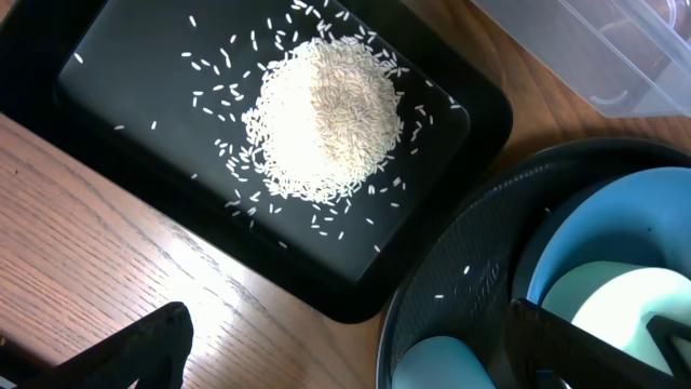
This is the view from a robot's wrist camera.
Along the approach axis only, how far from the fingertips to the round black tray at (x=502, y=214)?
0.172 meters
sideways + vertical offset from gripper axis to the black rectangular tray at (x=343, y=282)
left 0.003 meters / down 0.106 meters
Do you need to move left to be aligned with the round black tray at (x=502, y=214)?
no
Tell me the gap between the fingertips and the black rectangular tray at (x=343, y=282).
0.176 meters
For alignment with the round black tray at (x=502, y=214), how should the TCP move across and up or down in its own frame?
right 0.123 meters / down 0.064 meters
